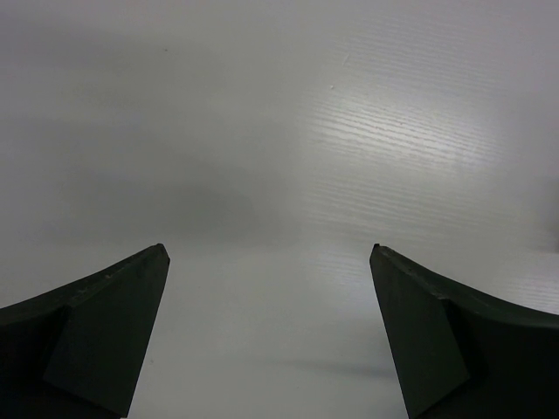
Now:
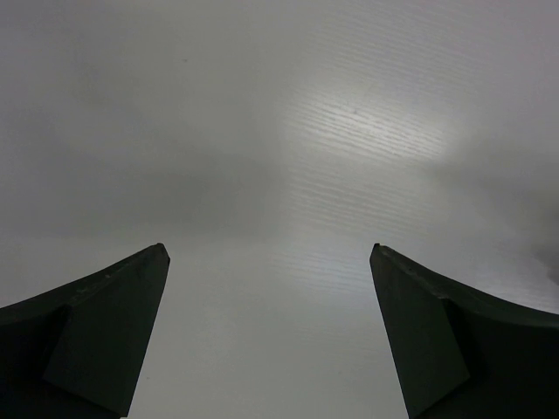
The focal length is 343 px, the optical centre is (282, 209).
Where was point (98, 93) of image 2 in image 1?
[87, 86]
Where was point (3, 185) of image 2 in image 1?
[10, 177]
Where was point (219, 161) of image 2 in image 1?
[203, 143]
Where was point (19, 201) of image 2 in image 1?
[25, 191]
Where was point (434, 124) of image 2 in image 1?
[412, 93]
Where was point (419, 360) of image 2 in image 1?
on the gripper
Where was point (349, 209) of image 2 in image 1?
[334, 185]
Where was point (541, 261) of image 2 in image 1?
[545, 231]
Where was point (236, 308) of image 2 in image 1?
[231, 289]
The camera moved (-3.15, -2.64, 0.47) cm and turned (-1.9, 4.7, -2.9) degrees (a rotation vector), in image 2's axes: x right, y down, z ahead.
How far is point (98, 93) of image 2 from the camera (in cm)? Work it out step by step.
In image 1: (87, 86)
Lens distortion: small
With the camera's turn undone = (87, 86) rotated by (1.9, -4.7, 2.9) degrees = (52, 55)
Shift in x = 52 − 98 = -46 px
Pixels from centre = 52 − 282 = -230 px
Depth = (focal length × move right − pixels from centre × move ahead) ÷ shift = (343 × (-3.15) − (-230) × 0.47) ÷ (-46) = (-1080.45 − (-108.1)) ÷ (-46) = -972.35 ÷ (-46) = 21.1 cm
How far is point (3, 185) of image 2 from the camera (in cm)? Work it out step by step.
In image 1: (10, 177)
Lens distortion: small
With the camera's turn undone = (10, 177) rotated by (1.9, -4.7, 2.9) degrees = (-38, 147)
Shift in x = -38 − 3 = -41 px
Pixels from centre = -38 − 282 = -320 px
Depth = (focal length × move right − pixels from centre × move ahead) ÷ shift = (343 × (-3.15) − (-320) × 0.47) ÷ (-41) = (-1080.45 − (-150.4)) ÷ (-41) = -930.05 ÷ (-41) = 22.7 cm
